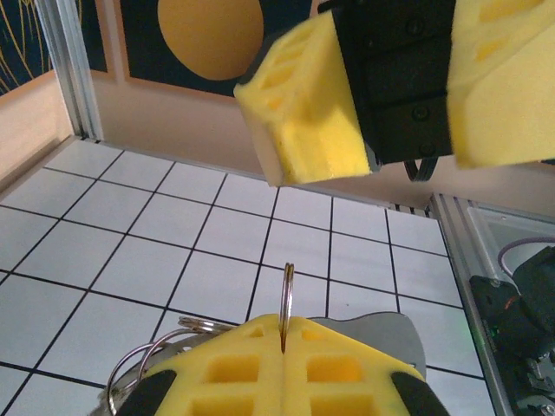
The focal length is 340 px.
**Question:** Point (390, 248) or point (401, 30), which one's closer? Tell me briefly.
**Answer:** I'd say point (401, 30).

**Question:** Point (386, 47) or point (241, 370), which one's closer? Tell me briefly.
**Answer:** I'd say point (241, 370).

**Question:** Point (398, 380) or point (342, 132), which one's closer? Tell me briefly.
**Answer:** I'd say point (398, 380).

